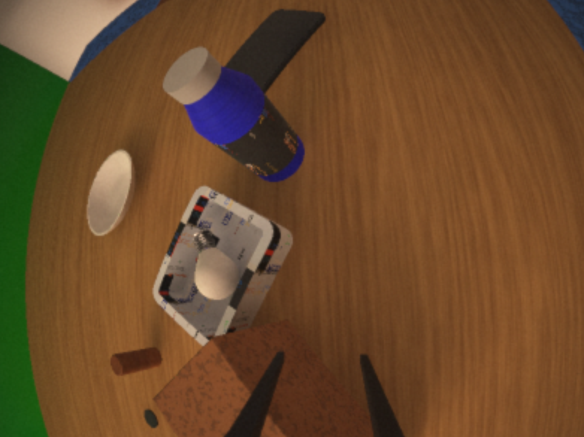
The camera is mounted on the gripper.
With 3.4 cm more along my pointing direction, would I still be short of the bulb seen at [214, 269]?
Yes

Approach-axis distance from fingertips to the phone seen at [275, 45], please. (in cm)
Roughly 14.0 cm.

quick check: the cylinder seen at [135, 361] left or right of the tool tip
Left, as far as I can tell.

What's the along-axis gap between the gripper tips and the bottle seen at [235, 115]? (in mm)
27 mm forward.

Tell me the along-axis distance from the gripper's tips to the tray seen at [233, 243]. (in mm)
Looks like 107 mm.

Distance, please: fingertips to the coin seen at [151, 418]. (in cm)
The gap is 26.3 cm.

